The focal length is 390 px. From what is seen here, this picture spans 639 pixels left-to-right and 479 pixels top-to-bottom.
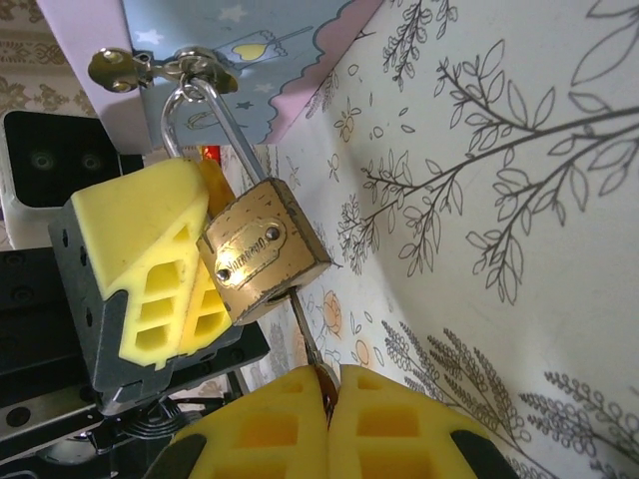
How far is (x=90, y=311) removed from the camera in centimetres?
11.0

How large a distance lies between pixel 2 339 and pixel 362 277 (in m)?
0.118

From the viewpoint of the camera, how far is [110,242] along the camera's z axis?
0.101 metres

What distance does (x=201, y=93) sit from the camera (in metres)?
0.110

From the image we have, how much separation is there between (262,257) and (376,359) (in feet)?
0.171

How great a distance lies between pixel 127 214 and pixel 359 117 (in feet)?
0.229

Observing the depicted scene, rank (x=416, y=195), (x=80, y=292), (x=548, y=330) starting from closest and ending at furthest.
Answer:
(x=548, y=330), (x=416, y=195), (x=80, y=292)

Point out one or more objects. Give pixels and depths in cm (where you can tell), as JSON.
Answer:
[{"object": "small brass padlock", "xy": [264, 262], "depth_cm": 9.3}, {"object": "thin dark key", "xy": [305, 324]}]

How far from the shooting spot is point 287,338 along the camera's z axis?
0.226 metres

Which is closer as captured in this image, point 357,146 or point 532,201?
point 532,201

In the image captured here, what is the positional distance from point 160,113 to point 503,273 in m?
0.125

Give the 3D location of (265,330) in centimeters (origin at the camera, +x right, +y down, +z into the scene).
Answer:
(-4.2, 6.7, 28.5)

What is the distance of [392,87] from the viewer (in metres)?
0.096

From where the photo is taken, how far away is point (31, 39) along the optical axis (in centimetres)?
61.6

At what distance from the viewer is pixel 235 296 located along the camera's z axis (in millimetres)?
98

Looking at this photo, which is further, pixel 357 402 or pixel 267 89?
pixel 267 89

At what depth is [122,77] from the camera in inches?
4.23

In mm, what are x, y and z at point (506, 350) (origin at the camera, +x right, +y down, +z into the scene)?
(33, 20, 70)
